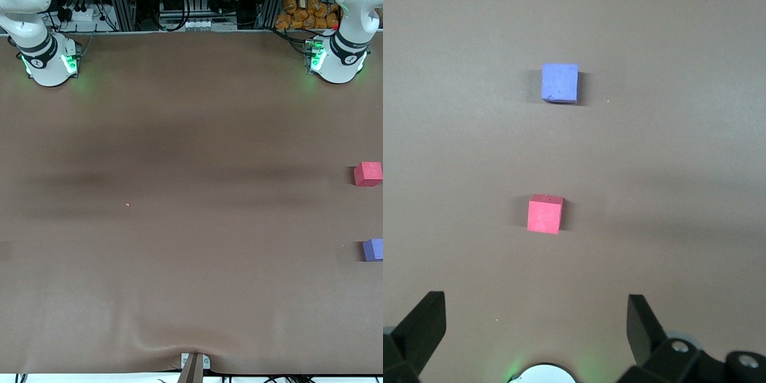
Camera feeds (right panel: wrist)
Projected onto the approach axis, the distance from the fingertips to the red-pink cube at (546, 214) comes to 41.5 centimeters.
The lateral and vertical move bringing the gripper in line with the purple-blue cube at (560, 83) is 1.7 centimeters to the right and 22.1 centimeters up.
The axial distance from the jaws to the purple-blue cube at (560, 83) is 38.7 centimeters.
